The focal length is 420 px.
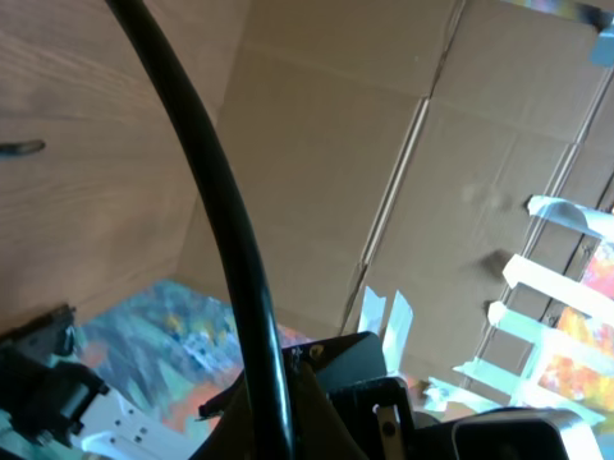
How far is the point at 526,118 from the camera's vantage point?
0.85 m

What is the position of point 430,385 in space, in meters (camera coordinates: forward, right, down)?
(0.985, 0.288, 0.364)

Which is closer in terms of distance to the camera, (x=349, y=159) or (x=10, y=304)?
(x=10, y=304)

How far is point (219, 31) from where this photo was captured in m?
0.81

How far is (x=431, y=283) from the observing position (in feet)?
3.09

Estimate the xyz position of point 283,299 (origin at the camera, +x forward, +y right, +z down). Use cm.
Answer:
(100.7, -5.9, 16.9)

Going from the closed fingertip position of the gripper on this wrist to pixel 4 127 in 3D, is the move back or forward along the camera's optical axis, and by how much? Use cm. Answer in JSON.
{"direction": "forward", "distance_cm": 32.4}

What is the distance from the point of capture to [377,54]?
88.1 centimetres

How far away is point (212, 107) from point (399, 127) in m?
0.41

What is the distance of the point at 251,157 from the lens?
96.1 centimetres

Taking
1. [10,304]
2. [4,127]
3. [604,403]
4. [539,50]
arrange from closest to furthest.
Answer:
1. [4,127]
2. [10,304]
3. [539,50]
4. [604,403]

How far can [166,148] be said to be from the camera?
0.77 m

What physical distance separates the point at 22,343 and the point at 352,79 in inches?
30.07

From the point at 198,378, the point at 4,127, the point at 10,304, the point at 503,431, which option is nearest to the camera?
the point at 503,431

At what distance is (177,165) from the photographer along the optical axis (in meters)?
0.83

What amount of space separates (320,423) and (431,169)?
0.89 m

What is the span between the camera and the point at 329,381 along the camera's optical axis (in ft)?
0.53

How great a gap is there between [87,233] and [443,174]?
0.70m

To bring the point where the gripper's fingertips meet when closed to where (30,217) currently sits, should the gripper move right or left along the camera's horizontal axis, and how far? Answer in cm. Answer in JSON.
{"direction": "left", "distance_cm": 34.0}

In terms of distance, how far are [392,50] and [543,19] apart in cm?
28.5

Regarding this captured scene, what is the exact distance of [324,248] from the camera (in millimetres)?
968

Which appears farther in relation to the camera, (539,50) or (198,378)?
(198,378)

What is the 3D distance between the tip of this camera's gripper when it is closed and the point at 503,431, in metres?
0.11

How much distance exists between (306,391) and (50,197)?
0.56 meters

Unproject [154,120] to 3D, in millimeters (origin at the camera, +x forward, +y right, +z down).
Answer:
(692, -260, -186)

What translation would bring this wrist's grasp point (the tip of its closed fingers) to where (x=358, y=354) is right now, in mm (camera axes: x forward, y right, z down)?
(84, 28, 19)

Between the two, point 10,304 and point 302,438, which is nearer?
point 302,438
